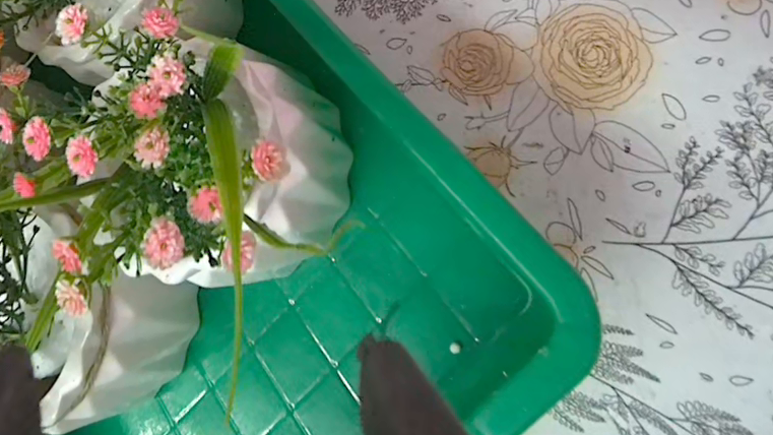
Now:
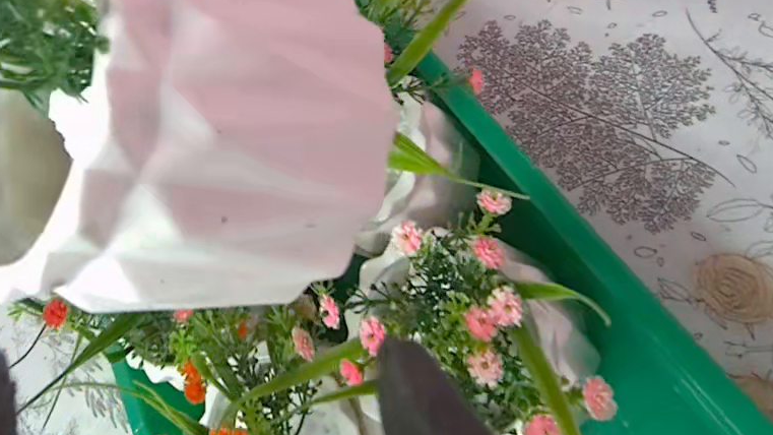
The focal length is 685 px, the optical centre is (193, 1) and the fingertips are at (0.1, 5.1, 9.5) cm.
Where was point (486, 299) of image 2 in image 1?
[147, 70]
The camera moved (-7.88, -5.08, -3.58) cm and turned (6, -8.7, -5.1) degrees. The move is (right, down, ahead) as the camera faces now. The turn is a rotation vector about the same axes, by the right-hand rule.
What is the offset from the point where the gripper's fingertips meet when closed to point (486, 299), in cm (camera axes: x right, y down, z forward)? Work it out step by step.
Match in image 1: (147, 70)
Lens distortion: small
Corrected for the turn = (147, 70) rotated by (-6, 8.7, 5.1) degrees = (242, 144)
Parallax in x = 242 - 486 = -244 px
Pixels from centre = 242 - 193 = 49 px
Depth = (focal length * move right - pixels from centre * move ahead) / parallax = (685 * (-7.88) - 49 * (-3.58)) / (-244) = (-5397.8 - (-175.42)) / (-244) = -5222.38 / (-244) = 21.4 cm
Right of the camera ≈ 9.2 cm
Down from the camera ≈ 8.7 cm
From the fingertips = (right, down, depth) - fingertips = (9.2, 8.7, 21.4) - (0.1, 5.1, 9.5) = (9.1, 3.6, 11.9) cm
Between the fingers? no
